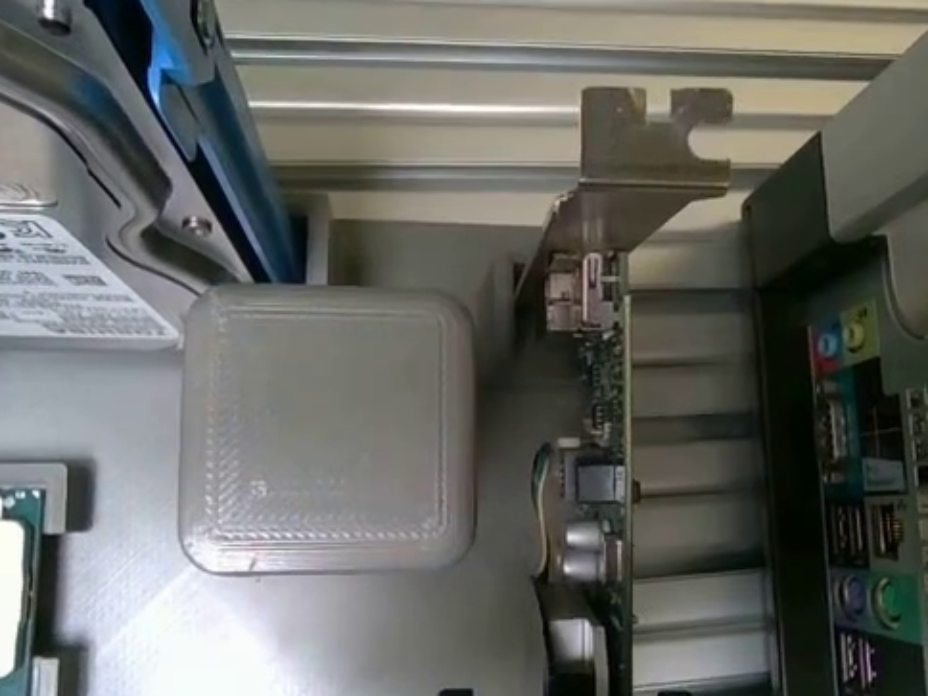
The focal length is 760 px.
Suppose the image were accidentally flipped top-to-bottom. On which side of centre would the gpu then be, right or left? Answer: right
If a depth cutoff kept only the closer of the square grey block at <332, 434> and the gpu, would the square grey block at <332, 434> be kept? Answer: yes
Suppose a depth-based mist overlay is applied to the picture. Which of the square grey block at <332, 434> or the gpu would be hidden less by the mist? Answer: the square grey block
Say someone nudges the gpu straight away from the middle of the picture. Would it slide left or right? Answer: right
